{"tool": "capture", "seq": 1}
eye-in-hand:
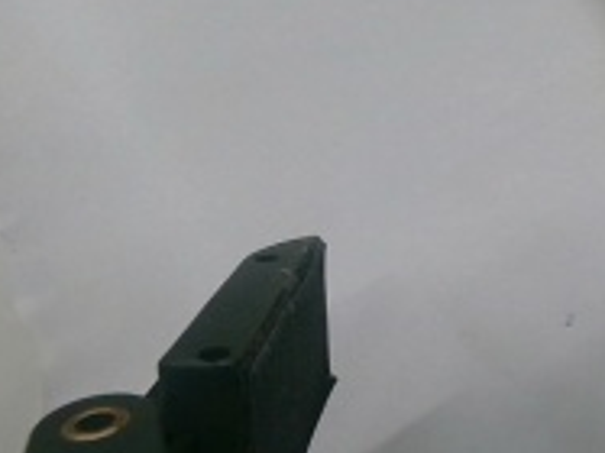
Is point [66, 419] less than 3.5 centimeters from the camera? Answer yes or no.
no
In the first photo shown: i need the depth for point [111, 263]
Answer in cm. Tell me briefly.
It's about 15.4 centimeters away.
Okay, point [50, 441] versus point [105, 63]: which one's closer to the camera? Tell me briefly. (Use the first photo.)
Point [50, 441] is nearer the lens.
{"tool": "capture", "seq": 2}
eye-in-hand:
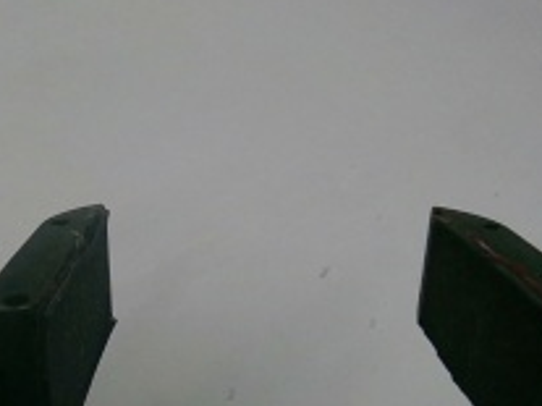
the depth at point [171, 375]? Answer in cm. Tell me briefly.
Somewhere near 15.3 centimeters.
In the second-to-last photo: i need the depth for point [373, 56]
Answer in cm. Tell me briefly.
It's 18.8 centimeters away.
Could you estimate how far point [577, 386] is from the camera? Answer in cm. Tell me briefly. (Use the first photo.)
Roughly 11.8 centimeters.
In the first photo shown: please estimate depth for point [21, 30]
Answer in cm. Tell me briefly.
I'd say 21.5 centimeters.
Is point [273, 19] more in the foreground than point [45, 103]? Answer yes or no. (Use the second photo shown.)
no
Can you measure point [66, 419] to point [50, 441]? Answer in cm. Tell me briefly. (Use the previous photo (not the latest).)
They're about 0.4 centimeters apart.
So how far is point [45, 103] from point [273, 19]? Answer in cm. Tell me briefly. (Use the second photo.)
I get 13.0 centimeters.
